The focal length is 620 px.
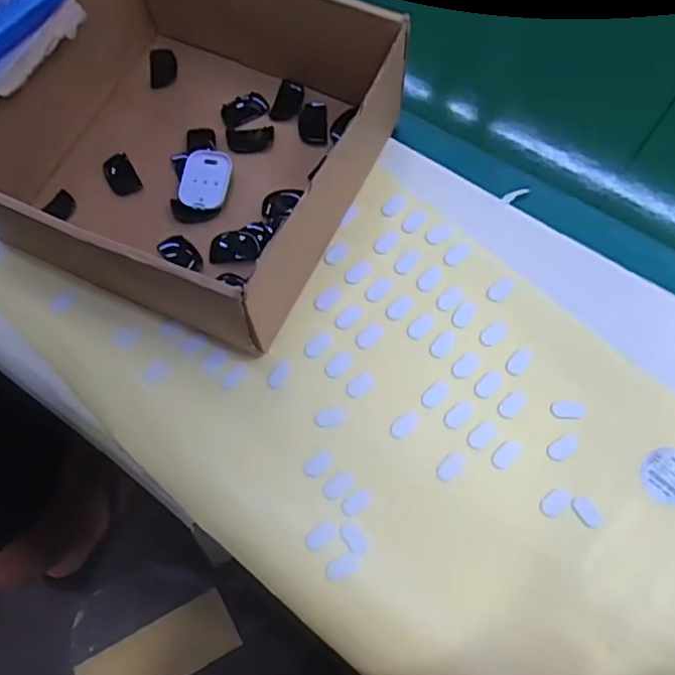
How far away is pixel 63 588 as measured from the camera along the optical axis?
100.5 cm

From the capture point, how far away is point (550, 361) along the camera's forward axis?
0.35 m

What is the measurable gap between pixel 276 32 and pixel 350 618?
362 mm

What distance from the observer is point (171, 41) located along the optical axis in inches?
18.55

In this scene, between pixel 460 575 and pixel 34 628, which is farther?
pixel 34 628

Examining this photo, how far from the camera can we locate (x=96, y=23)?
41.5 centimetres

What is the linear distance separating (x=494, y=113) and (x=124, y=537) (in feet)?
4.14

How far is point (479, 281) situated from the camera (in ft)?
1.24

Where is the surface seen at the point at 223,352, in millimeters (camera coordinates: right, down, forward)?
(-67, 9, 360)

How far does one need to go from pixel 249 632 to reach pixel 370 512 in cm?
79.0

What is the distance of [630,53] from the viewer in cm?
138.5

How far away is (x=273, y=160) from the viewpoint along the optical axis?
1.370 ft

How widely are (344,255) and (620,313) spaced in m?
0.17

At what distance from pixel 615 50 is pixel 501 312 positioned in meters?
1.29

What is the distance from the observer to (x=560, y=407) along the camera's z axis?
0.34 metres

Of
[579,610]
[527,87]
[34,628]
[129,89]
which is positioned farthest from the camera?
[527,87]

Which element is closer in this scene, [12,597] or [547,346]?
[547,346]

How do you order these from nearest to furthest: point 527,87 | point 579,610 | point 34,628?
point 579,610, point 34,628, point 527,87

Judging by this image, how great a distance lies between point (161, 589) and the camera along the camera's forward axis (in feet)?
3.29

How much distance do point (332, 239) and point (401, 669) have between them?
0.25m

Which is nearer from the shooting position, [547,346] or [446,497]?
[446,497]

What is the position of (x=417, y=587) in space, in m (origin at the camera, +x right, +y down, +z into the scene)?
(0.041, 0.128, 0.302)

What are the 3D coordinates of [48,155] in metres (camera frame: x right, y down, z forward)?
(-0.189, -0.117, 0.414)
